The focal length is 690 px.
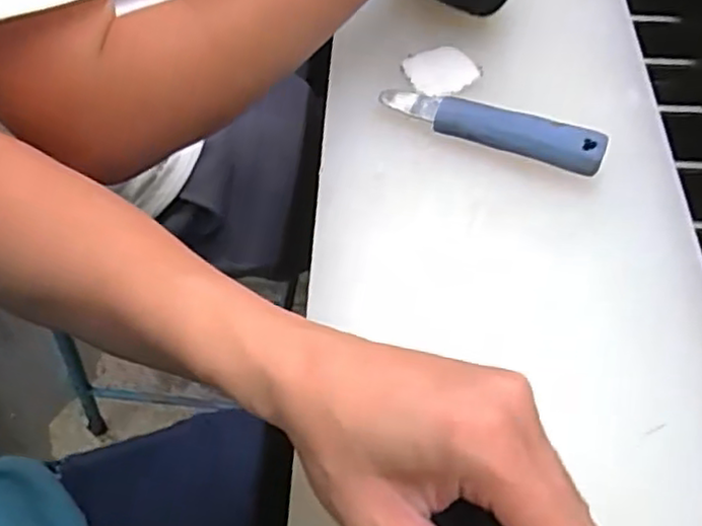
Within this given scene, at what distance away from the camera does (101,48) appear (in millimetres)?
400

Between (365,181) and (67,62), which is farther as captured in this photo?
(365,181)

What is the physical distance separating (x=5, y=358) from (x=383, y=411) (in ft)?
3.707

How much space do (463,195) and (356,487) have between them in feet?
0.847

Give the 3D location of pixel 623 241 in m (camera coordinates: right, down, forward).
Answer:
(0.171, -0.013, 0.433)

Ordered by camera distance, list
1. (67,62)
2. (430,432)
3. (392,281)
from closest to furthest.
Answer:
(430,432) → (67,62) → (392,281)

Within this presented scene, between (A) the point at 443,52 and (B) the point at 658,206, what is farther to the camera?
(A) the point at 443,52

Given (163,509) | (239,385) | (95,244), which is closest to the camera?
(239,385)

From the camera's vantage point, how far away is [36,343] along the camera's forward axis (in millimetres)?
1201

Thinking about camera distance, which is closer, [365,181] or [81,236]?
[81,236]

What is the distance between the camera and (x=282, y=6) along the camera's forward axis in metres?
0.421

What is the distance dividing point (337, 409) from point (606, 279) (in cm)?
24.0

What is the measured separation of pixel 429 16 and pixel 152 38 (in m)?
0.231

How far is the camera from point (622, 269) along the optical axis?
1.407 ft

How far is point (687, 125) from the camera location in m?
0.587

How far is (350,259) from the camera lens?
454mm

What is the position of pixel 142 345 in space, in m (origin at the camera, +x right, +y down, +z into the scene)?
(-0.098, 0.038, 0.324)

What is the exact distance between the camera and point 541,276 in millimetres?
442

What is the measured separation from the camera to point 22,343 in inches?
47.43

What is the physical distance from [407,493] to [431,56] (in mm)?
364

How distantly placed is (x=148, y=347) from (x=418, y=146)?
240mm

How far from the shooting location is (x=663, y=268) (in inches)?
16.52

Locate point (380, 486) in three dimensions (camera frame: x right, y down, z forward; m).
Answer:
(0.011, 0.082, 0.253)
